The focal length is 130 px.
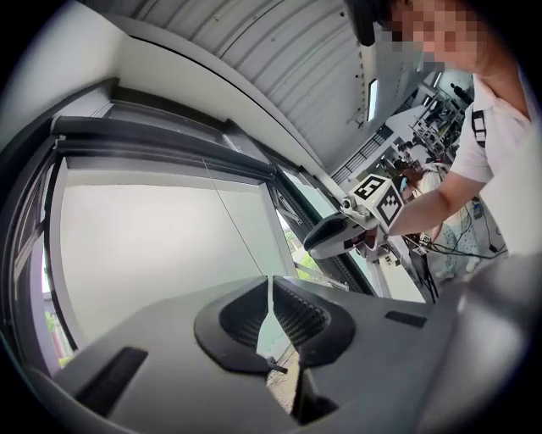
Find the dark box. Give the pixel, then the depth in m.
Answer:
[168, 140], 0.254 m

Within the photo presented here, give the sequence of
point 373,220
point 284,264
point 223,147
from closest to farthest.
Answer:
point 373,220 < point 223,147 < point 284,264

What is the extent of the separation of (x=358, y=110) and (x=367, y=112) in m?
0.297

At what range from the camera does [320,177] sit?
3.110m

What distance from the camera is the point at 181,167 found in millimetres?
335

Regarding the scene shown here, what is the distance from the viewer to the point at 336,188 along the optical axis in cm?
291.6

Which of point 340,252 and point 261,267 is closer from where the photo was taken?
point 340,252

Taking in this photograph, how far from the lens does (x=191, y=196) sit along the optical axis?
15.27 inches

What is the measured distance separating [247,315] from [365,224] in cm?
21.4

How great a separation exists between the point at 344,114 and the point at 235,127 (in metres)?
2.566

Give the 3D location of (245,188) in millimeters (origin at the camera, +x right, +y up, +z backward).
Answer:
(-119, 133, -617)

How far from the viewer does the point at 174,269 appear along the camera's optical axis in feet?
0.914

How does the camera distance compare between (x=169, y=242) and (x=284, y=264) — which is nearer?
(x=169, y=242)

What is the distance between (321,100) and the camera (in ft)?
5.014

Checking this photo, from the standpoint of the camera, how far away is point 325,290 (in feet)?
0.238

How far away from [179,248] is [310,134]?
8.649 feet

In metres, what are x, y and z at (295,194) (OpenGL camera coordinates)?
(0.136, 0.109, -0.644)

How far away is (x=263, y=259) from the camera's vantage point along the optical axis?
0.556m
